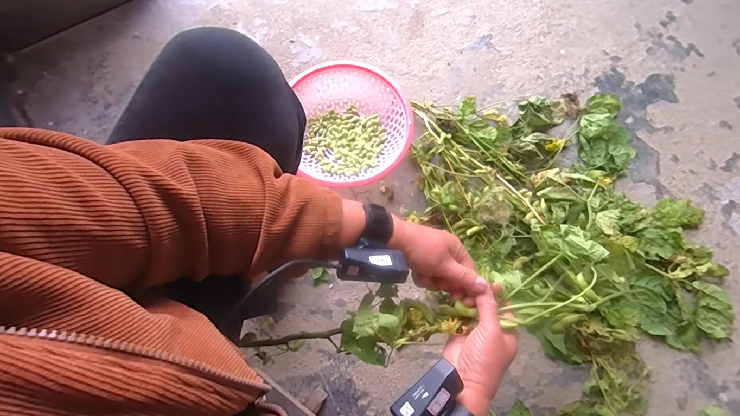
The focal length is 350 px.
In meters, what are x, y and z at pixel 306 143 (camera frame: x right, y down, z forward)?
(-0.142, -0.146, 0.785)

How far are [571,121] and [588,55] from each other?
0.20 m

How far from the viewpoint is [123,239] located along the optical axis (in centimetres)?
22.9

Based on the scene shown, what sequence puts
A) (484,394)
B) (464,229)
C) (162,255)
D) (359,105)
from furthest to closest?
(359,105) → (464,229) → (484,394) → (162,255)

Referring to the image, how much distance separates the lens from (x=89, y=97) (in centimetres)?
80.1

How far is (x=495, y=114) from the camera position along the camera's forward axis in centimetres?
81.8

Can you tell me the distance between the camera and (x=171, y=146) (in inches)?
11.48

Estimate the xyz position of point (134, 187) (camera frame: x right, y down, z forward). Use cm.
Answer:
(-16.4, -1.5, 24.3)

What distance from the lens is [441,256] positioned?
1.308 feet

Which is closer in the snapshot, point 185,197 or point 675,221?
point 185,197

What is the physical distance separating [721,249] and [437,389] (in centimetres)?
82.6

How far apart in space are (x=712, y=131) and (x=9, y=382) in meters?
1.21

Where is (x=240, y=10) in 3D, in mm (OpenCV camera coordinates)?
(-324, -497, 876)

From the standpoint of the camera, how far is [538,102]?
0.80 m

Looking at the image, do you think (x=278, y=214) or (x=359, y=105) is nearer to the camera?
(x=278, y=214)

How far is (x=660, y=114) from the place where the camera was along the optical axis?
2.777 feet

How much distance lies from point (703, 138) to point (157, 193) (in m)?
1.12

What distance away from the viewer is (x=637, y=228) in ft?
2.42

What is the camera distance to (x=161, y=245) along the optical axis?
0.26m

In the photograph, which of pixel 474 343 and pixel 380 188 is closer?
pixel 474 343

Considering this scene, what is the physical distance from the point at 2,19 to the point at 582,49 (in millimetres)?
1369

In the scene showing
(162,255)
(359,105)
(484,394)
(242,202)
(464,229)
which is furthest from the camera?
(359,105)

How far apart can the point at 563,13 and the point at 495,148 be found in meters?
0.45
